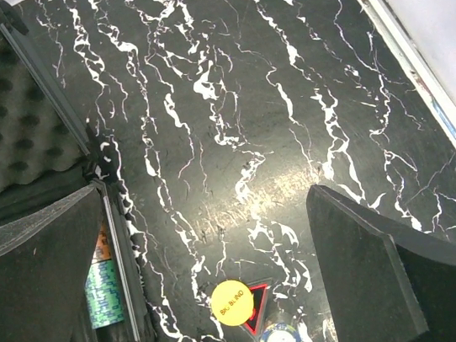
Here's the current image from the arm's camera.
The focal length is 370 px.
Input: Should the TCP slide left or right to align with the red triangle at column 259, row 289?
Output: right
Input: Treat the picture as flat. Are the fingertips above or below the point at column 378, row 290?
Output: above
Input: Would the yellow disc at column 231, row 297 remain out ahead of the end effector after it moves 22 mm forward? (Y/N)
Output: Y
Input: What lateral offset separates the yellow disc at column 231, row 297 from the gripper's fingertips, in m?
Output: right by 0.034 m
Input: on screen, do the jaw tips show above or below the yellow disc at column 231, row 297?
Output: above
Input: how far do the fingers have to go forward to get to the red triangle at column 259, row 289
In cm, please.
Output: 5.8 cm
